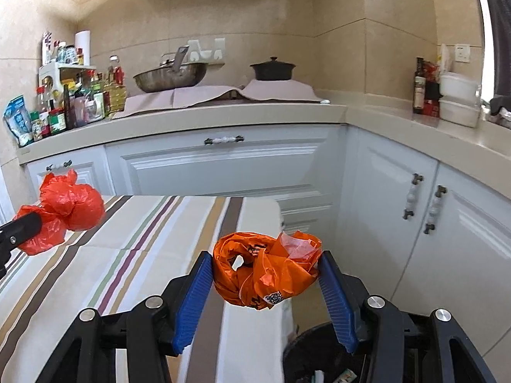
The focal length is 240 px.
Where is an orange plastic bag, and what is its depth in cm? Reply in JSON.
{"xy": [277, 269], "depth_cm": 10.8}
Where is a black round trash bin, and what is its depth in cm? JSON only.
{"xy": [318, 349], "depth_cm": 39.8}
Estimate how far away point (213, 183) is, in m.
0.748
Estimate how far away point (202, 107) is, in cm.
64.8
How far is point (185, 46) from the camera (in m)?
0.532
